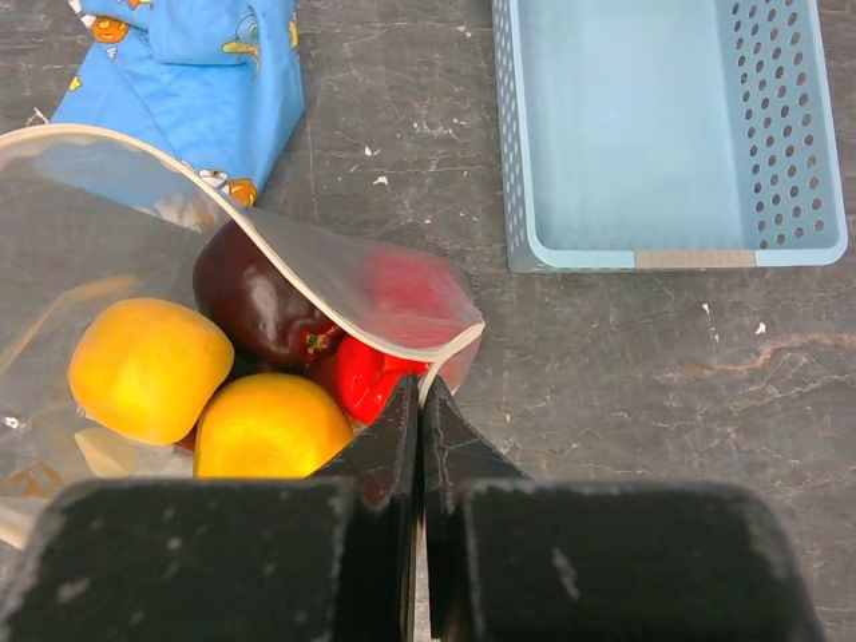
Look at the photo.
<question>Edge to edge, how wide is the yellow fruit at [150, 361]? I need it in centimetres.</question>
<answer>Maybe 5.7 cm.</answer>
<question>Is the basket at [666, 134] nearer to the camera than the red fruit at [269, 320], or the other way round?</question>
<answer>The red fruit is closer to the camera.</answer>
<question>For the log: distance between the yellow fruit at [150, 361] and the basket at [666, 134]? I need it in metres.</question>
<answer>Around 0.402 m, point to point.</answer>
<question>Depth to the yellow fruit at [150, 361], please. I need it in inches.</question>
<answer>8.4 in from the camera.</answer>
